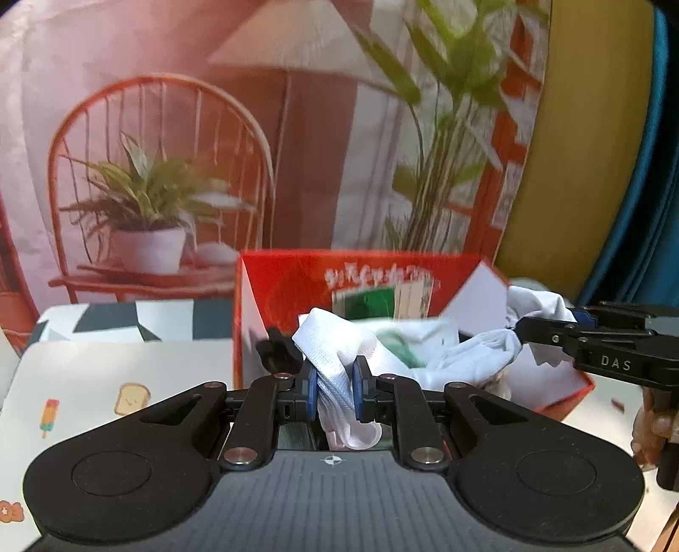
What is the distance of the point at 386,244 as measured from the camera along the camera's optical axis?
24.14 inches

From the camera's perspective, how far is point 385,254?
35.5 cm

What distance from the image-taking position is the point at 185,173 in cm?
42.9

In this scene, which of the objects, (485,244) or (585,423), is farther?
(485,244)

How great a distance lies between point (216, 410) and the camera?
82 mm

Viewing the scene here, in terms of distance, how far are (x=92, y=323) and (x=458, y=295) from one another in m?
0.526

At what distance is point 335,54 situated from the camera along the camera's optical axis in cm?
37.6

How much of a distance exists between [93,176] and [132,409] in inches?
14.53

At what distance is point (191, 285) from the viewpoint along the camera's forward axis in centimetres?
54.2

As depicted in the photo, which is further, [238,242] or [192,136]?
[238,242]

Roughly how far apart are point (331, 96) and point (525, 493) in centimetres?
50.0

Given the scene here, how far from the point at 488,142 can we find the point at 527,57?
0.715 feet

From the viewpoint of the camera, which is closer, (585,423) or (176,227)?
(585,423)

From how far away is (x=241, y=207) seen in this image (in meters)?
0.491

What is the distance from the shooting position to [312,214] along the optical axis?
1.772 ft

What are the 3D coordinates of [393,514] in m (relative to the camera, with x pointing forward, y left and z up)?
(0.044, -0.010, -0.039)

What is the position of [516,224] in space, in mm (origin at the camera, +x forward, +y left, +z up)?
(639, -419, 147)

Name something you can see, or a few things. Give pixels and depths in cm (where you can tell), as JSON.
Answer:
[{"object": "open red box", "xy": [263, 306]}, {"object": "white cloth", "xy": [339, 365], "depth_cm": 14.9}]
